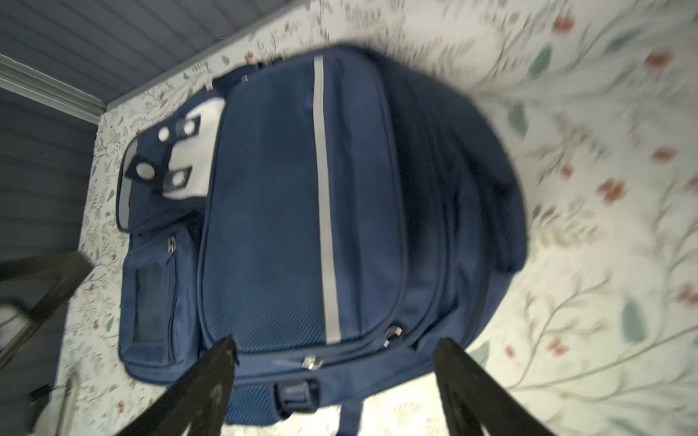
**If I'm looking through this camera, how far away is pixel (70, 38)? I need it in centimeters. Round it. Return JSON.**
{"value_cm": 47}

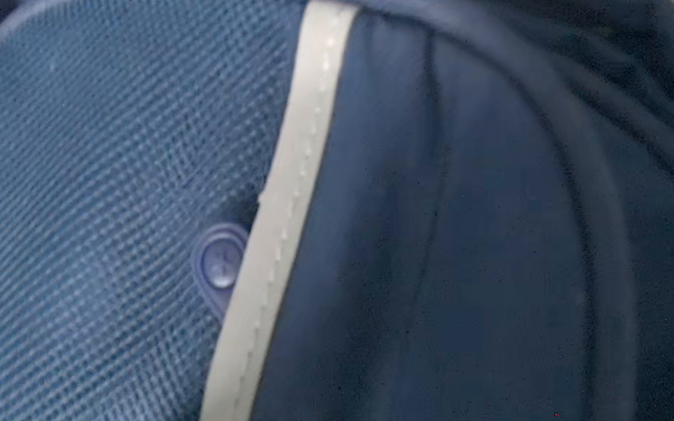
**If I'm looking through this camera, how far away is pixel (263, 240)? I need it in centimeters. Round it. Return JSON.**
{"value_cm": 9}

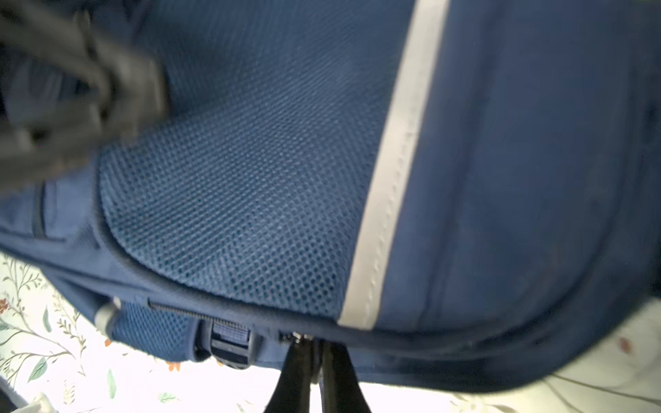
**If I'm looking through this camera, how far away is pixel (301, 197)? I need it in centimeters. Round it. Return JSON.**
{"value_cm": 7}

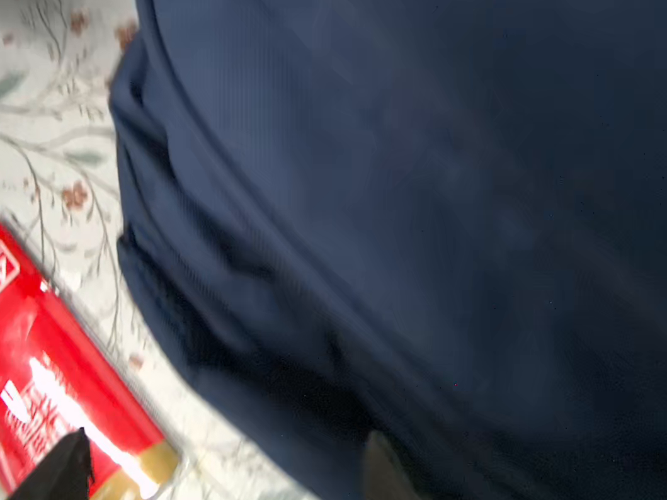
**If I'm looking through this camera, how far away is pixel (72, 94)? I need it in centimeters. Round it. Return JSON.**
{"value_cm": 22}

